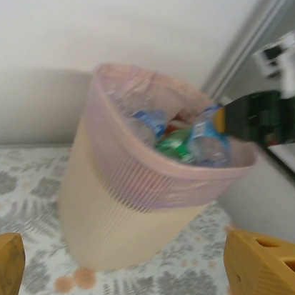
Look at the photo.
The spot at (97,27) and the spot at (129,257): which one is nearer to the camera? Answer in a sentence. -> The spot at (129,257) is nearer the lens.
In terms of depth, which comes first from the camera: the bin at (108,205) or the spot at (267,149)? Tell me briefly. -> The bin at (108,205), it seems.
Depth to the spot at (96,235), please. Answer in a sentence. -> Its depth is about 44.0 cm.
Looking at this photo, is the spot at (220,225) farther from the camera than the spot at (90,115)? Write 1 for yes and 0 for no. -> 1
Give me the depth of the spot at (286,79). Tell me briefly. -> Somewhere near 35.2 cm.
